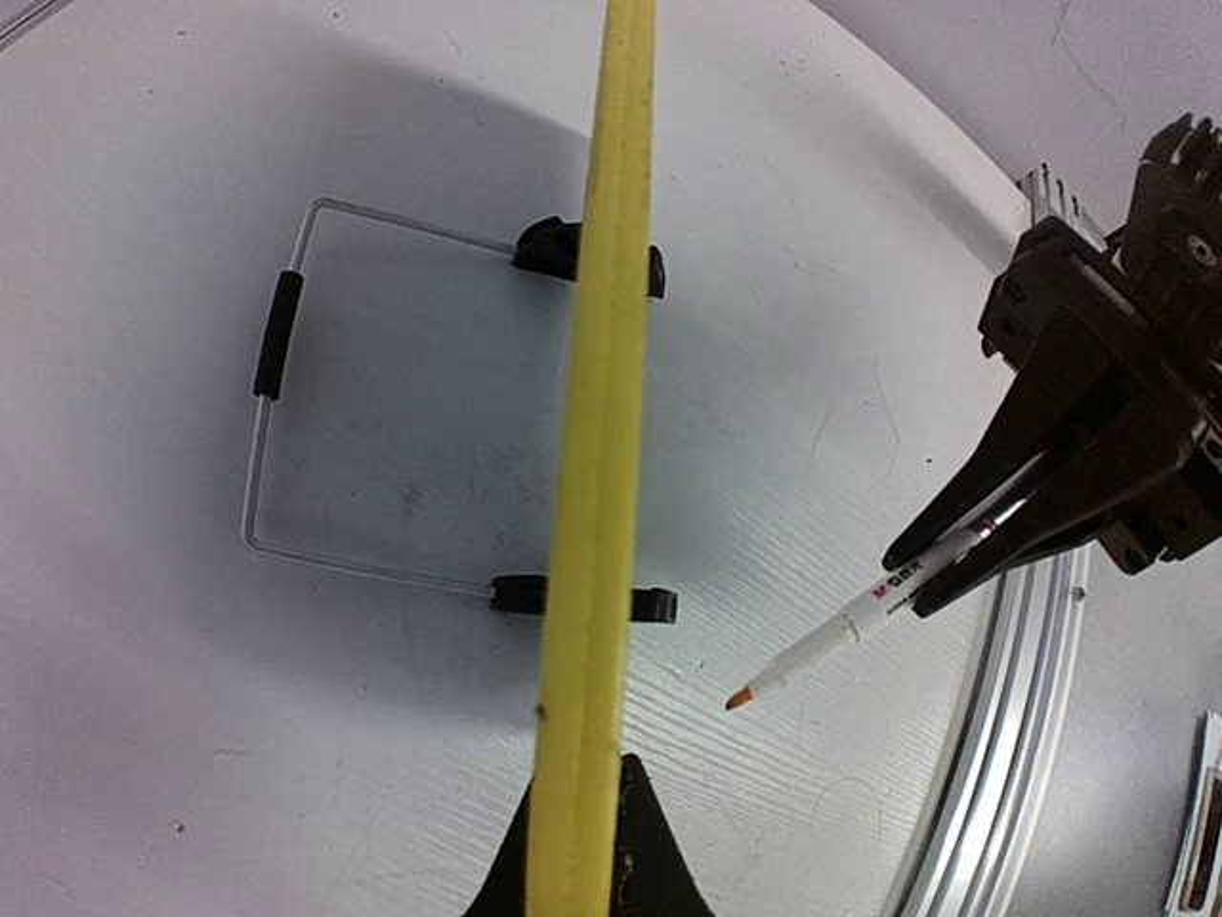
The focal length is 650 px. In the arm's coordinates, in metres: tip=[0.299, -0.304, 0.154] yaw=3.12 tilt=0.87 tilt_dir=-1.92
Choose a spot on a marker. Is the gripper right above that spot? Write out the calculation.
Marker: pixel (892, 593)
Spot straight below the gripper: (455, 719)
Gap right in the image ≈ 0.080 m
Gap up in the image ≈ 0.033 m
Image right, in the arm's axes = (cos(yaw), sin(yaw)) = (cos(3.12), sin(3.12)) = (-1.000, 0.022)
Image up, in the arm's axes = (-sin(yaw), cos(yaw)) = (-0.022, -1.000)
Move = gap right × image right + gap up × image up = 0.080 × (-1.000, 0.022) + 0.033 × (-0.022, -1.000) = (-0.081, -0.031) m
Target = tip + move = (0.299, -0.304) + (-0.081, -0.031) = (0.218, -0.335) m
Length of the move = √((-0.081)² + (-0.031)²) = 0.087 m
Lined up (within 0.02 m)? 0.087 ≥ 0.02, so no
